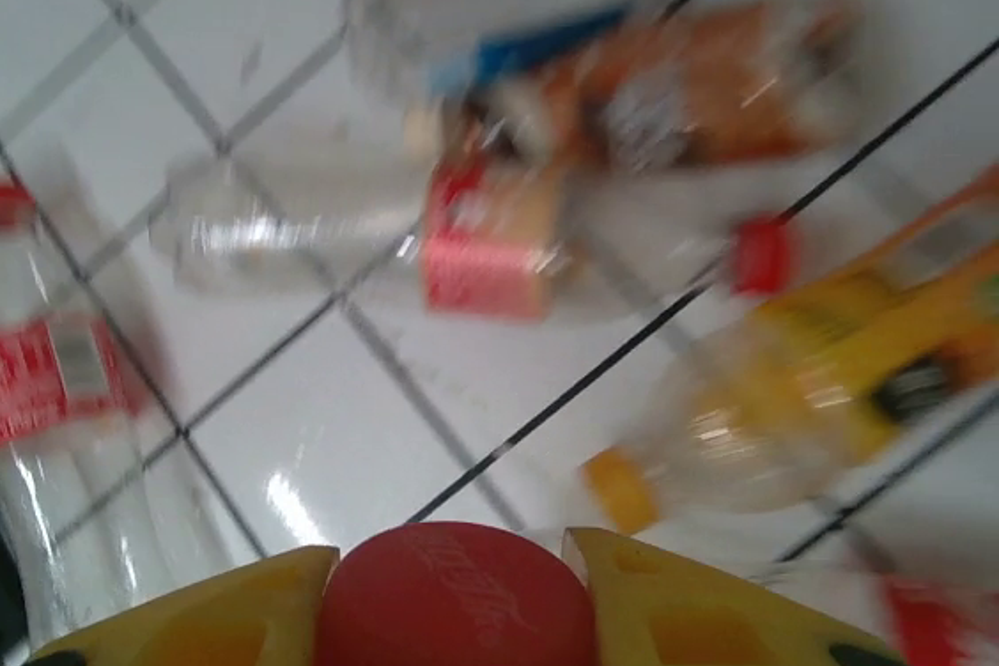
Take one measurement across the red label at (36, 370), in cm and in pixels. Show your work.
Real size ≈ 4.4 cm
Opposite edges: (21, 327), (55, 425)
Size in the image = √((55 − 21)² + (425 − 327)²) = 104 px
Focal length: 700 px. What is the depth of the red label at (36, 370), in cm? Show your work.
Depth = focal length × real size ÷ size in the image = 700 × 4.4 ÷ 104 = 29.6 cm
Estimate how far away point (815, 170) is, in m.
0.281
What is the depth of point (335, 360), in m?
0.318
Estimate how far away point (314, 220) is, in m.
0.304
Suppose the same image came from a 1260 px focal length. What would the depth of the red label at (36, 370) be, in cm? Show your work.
Depth = focal length × real size ÷ size in the image = 1260 × 4.4 ÷ 104 = 53.3 cm
